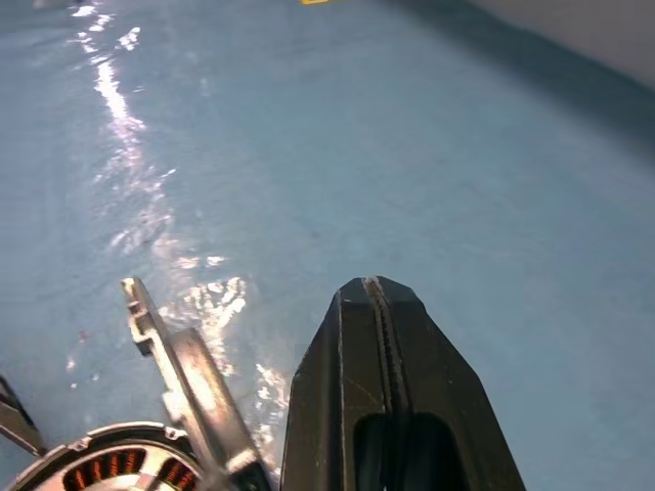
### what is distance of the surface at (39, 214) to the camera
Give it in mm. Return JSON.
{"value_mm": 273}

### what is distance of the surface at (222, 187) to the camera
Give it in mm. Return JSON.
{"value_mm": 289}

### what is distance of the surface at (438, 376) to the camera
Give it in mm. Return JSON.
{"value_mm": 66}

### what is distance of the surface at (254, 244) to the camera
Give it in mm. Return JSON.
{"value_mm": 253}

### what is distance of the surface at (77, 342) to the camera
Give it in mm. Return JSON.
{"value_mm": 214}

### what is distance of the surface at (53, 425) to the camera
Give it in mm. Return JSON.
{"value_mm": 187}

